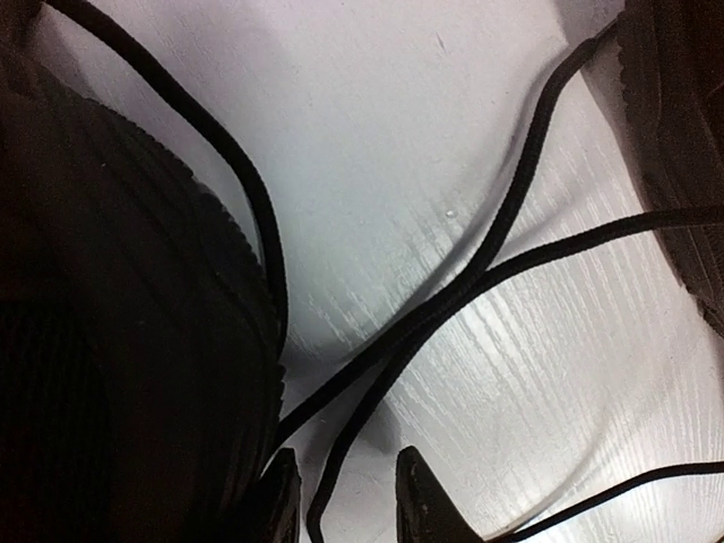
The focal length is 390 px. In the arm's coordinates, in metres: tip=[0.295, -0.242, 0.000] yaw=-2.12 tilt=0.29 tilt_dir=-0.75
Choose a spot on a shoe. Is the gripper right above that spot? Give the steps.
Shoe: pixel (672, 127)
Spot straight below the gripper: (352, 453)
Gap right in the image: about 0.074 m
Gap up in the image: about 0.088 m
Image right, in the arm's axes = (cos(yaw), sin(yaw)) = (cos(-2.12), sin(-2.12)) = (-0.522, -0.853)
Image up, in the arm's axes = (-sin(yaw), cos(yaw)) = (0.853, -0.522)
Move = gap right * image right + gap up * image up = 0.074 * (-0.522, -0.853) + 0.088 * (0.853, -0.522) = (0.036, -0.109) m
Target = tip + move = (0.295, -0.242) + (0.036, -0.109) = (0.331, -0.351) m
Length of the move = sqrt(0.036^2 + (-0.109)^2) = 0.115 m
Lined up (within 0.02 m)? 0.115 >= 0.02, so no
